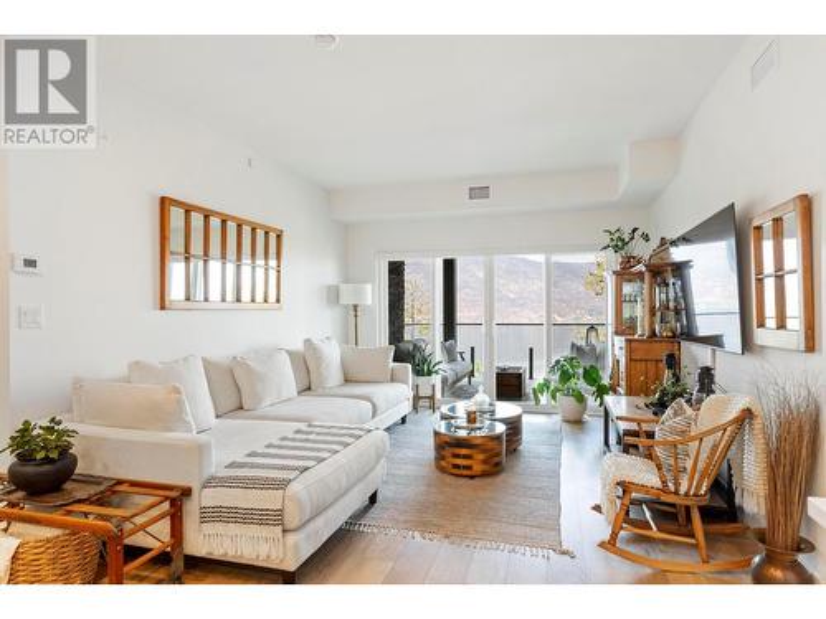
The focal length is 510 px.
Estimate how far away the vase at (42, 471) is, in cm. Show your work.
Edge pixels: (7, 480), (76, 469)
Actual size ≈ 28.0 cm
Size in pixels = √((76 - 7)² + (480 - 469)²) = 70 px
Depth = focal length · actual size / size in pixels = 510 · 28.0 / 70 = 204.0 cm
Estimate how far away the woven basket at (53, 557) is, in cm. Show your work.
Edge pixels: (10, 557), (100, 557)
Actual size ≈ 34.4 cm
Size in pixels = 100 - 10 = 90 px
Depth = focal length · actual size / size in pixels = 510 · 34.4 / 90 = 194.9 cm
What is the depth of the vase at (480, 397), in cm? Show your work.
Edge pixels: (482, 384), (482, 411)
Actual size ≈ 22.4 cm
Size in pixels = 411 - 384 = 27 px
Depth = focal length · actual size / size in pixels = 510 · 22.4 / 27 = 423.1 cm
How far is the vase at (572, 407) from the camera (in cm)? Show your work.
Edge pixels: (557, 405), (587, 405)
Actual size ≈ 31.6 cm
Size in pixels = 587 - 557 = 30 px
Depth = focal length · actual size / size in pixels = 510 · 31.6 / 30 = 537.2 cm
